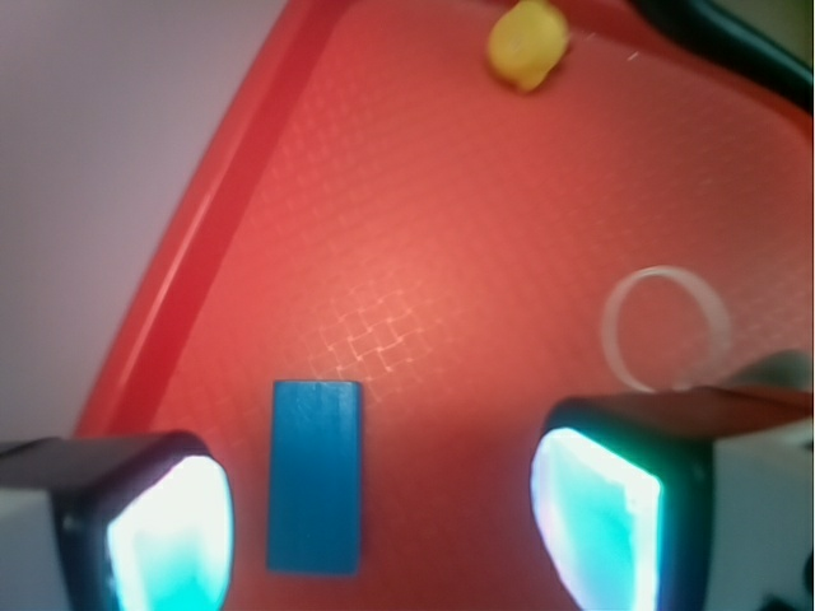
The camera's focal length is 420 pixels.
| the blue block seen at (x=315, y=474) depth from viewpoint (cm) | 13.2 |
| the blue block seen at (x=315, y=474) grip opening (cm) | 2.8 |
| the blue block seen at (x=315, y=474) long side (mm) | 59 |
